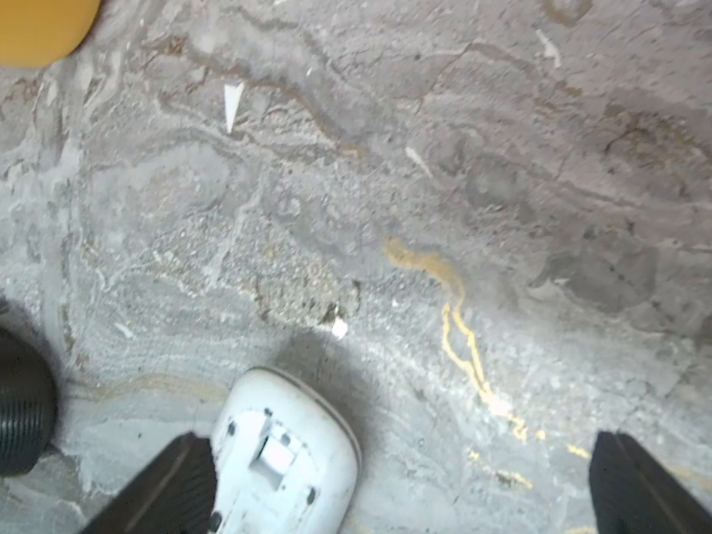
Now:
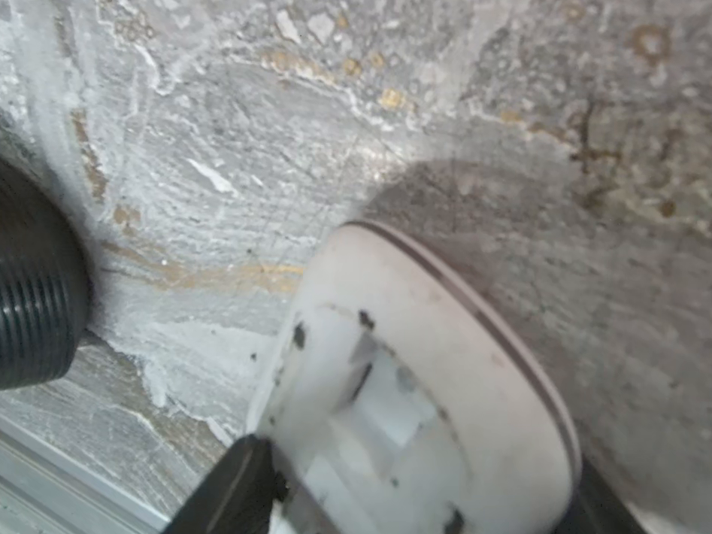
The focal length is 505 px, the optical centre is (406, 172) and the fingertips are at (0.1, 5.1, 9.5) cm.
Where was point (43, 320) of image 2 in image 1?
[28, 428]
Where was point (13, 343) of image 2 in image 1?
[8, 445]
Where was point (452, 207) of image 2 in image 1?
[219, 328]
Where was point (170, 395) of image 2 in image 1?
[93, 481]
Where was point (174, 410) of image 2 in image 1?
[94, 492]
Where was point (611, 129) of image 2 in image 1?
[265, 286]
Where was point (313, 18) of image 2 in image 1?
[166, 252]
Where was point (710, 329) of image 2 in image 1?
[311, 367]
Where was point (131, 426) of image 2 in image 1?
[68, 516]
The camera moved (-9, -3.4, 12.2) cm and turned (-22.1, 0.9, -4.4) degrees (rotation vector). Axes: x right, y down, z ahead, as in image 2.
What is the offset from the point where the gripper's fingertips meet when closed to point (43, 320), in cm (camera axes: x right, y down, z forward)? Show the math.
Same point in image 1: (28, 428)
Lens distortion: small, but non-square pixels can throw off triangulation
Depth by eye ≈ 12.8 cm
Right of the camera ≈ -9.2 cm
Down from the camera ≈ 3.5 cm
From the fingertips = (right, down, depth) - fingertips = (-9.2, 3.5, 12.8) - (0.1, 5.1, 9.5) = (-9.3, -1.6, 3.3) cm
Between the fingers? no
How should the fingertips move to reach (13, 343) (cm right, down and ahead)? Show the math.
Same point in image 1: (8, 445)
Lens distortion: small, but non-square pixels can throw off triangulation
Depth by eye ≈ 12.6 cm
Right of the camera ≈ -9.8 cm
Down from the camera ≈ 4.0 cm
From the fingertips = (right, down, depth) - fingertips = (-9.8, 4.0, 12.6) - (0.1, 5.1, 9.5) = (-9.9, -1.1, 3.1) cm
Between the fingers? no
